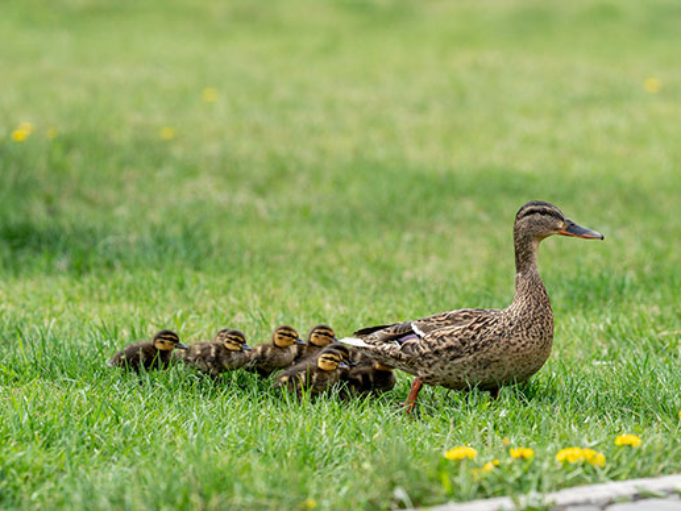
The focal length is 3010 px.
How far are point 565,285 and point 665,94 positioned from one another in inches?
596

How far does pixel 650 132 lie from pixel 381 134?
2.68 meters

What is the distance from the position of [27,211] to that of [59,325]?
583cm

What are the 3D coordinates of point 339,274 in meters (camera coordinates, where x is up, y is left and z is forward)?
(-0.12, 0.01, 18.28)

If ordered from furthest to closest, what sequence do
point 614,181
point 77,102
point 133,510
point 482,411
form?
point 77,102 > point 614,181 > point 482,411 > point 133,510

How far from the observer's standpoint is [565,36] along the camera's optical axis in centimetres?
4171

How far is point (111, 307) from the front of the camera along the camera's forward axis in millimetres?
16532

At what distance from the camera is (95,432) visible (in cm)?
1151

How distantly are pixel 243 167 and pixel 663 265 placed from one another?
5.92m

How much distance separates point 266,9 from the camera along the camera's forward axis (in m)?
42.8

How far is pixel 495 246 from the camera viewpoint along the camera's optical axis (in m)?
20.4

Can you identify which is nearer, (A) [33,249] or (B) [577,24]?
(A) [33,249]

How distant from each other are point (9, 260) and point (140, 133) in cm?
724

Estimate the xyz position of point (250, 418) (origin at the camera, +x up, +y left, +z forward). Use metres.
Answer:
(-0.65, 0.36, 12.09)

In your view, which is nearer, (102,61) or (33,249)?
(33,249)

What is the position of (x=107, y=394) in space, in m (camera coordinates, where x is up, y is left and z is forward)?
(-0.58, 0.97, 12.61)

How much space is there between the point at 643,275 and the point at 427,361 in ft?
19.0

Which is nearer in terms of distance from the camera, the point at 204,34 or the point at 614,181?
the point at 614,181

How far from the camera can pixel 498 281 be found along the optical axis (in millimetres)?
18303

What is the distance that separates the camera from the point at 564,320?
54.1 feet

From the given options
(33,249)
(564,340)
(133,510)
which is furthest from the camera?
(33,249)

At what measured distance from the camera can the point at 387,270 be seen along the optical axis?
18.7 metres

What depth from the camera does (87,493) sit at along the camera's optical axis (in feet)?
32.3
